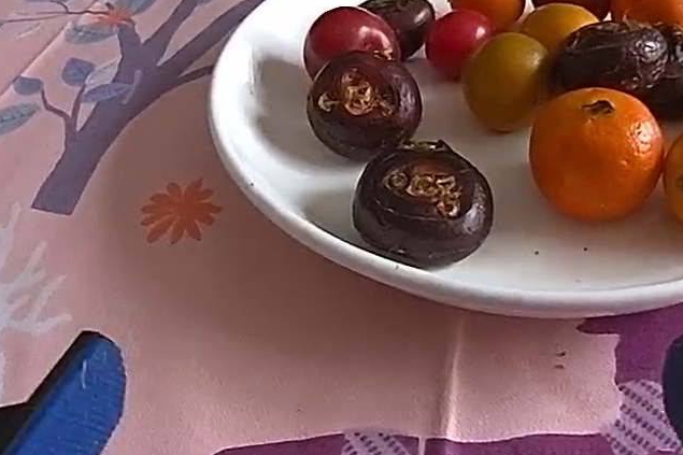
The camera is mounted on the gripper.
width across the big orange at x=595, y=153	4.3 cm
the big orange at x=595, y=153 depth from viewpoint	19.1 cm
